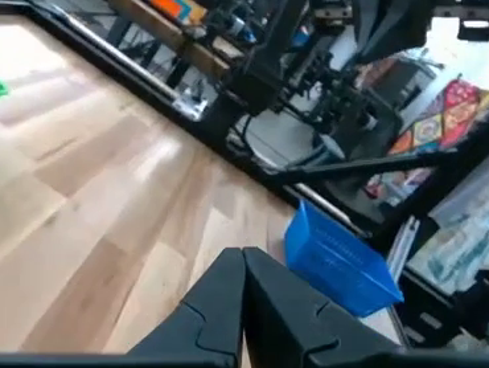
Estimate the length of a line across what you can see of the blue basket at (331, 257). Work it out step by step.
True size ≈ 16.0 cm
Edges: (288, 226), (390, 303)
Size in pixels = sqrt((390 - 288)^2 + (303 - 226)^2) = 128 px
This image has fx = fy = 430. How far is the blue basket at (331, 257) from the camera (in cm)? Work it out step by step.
Distance from the camera = focal length * true size / size in pixels = 430 * 16.0 / 128 = 53.8 cm
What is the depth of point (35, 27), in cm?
69.6
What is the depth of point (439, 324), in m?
0.802
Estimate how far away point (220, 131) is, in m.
0.749
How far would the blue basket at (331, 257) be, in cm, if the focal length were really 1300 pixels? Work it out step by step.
Distance from the camera = focal length * true size / size in pixels = 1300 * 16.0 / 128 = 162.5 cm
